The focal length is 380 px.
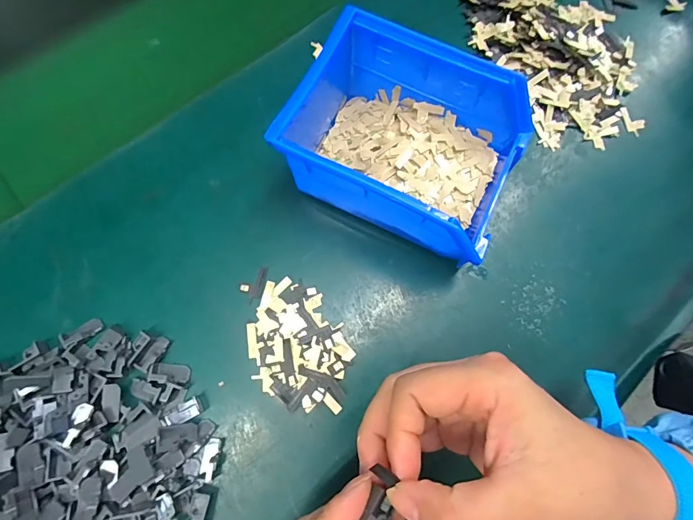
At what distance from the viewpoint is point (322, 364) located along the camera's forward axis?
24.2cm

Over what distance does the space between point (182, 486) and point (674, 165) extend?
41.0cm

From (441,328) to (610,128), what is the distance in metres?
0.213

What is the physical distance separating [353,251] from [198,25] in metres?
0.252

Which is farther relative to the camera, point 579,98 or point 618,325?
point 579,98

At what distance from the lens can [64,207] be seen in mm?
270

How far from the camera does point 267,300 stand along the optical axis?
254 mm

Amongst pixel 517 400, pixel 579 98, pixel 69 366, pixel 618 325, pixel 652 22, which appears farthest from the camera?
pixel 652 22

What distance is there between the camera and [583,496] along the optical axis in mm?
137

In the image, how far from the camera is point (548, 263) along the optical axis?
26.8cm

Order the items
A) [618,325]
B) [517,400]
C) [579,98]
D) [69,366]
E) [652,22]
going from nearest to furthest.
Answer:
[517,400] < [69,366] < [618,325] < [579,98] < [652,22]

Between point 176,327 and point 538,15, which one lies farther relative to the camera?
point 538,15

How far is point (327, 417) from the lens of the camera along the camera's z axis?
235 mm

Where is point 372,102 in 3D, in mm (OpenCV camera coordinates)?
(20, -118, 285)

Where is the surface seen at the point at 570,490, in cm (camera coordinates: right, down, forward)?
(8.0, 8.2, 13.8)

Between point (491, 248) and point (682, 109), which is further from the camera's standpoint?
point (682, 109)

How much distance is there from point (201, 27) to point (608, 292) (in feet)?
1.281

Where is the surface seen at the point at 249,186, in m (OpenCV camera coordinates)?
(-0.069, -0.053, 0.276)

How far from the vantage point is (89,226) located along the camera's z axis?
0.265 m

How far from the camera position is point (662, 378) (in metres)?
0.241

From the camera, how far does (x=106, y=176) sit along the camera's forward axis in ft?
0.914

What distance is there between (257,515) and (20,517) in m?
0.118

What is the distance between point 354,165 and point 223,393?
173 mm
